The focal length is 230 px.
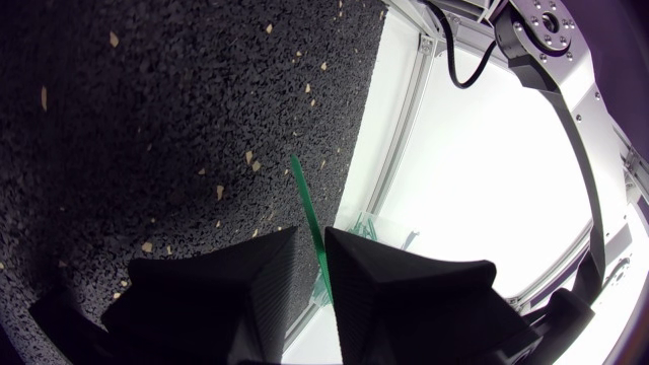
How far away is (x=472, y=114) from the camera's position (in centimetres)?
46.1

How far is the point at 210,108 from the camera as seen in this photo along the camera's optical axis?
7.0 centimetres

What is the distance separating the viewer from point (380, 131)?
393 mm

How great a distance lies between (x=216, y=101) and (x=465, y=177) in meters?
0.648

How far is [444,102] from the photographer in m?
0.490

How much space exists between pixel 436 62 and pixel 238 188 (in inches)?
21.55

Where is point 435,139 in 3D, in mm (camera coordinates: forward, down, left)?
(545, -84, -318)

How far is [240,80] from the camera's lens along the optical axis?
7.6cm

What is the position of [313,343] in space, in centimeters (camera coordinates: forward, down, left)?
(51.6, 48.3, 0.3)

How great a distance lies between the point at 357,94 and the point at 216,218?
0.479 feet

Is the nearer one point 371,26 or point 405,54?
point 371,26

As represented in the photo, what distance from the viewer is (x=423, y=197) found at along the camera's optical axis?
0.635m

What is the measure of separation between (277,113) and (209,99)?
0.131 ft

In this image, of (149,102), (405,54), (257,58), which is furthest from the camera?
(405,54)

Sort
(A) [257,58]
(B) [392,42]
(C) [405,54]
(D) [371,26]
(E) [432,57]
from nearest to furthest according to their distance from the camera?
(A) [257,58] < (D) [371,26] < (B) [392,42] < (C) [405,54] < (E) [432,57]

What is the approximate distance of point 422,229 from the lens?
2.246 feet

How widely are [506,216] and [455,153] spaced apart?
26.6 cm

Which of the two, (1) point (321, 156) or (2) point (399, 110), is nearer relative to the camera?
(1) point (321, 156)

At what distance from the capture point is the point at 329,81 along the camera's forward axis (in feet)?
0.436

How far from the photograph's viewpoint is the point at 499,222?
1.692 feet

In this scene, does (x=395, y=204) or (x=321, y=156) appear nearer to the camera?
(x=321, y=156)

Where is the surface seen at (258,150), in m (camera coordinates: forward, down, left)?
(0.104, -0.009, 0.026)

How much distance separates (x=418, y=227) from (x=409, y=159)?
24.4 cm
